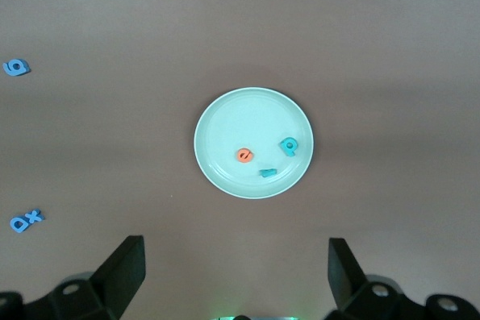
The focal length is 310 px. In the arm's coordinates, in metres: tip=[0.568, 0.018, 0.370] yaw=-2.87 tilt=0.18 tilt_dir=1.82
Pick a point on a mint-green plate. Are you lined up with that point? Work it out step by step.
Mint-green plate: at (253, 118)
Going straight down, the gripper lands at: (251, 103)
Offset right in the picture ≈ 0.003 m
Offset up in the picture ≈ -0.027 m
Picture right, in the arm's axes = (cos(yaw), sin(yaw)) = (cos(-2.87), sin(-2.87)) = (-0.963, -0.268)
Picture up, in the arm's axes = (-sin(yaw), cos(yaw)) = (0.268, -0.963)
Move = offset right · picture right + offset up · picture up = 0.003 · (-0.963, -0.268) + (-0.027) · (0.268, -0.963) = (-0.010, 0.025) m
Target = tip + move = (0.568, 0.018) + (-0.010, 0.025) = (0.558, 0.043) m
Length of the move = √((-0.010)² + 0.025²) = 0.027 m
Lined up (within 0.02 m)? 0.027 ≥ 0.02, so no
